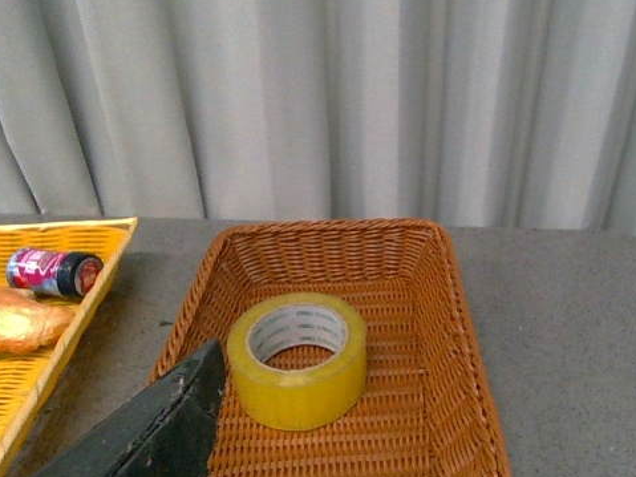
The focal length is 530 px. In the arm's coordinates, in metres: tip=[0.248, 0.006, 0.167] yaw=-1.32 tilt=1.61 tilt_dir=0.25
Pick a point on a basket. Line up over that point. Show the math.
Basket: pixel (409, 469)
Spot straight below the gripper: below the image
Error right in the image ≈ 0.003 m
Error up in the image ≈ 0.184 m
Image right, in the arm's axes = (cos(yaw), sin(yaw)) = (cos(-1.32), sin(-1.32)) = (0.248, -0.969)
Image up, in the arm's axes = (-sin(yaw), cos(yaw)) = (0.969, 0.248)
Move = error right * image right + error up * image up = 0.003 * (0.248, -0.969) + 0.184 * (0.969, 0.248) = (0.179, 0.043) m
Goal = tip + move = (0.248, 0.006) + (0.179, 0.043) = (0.427, 0.049) m
Length of the move = sqrt(0.179^2 + 0.043^2) = 0.184 m
Lined up before moving (within 0.02 m)? 0.184 >= 0.02, so no
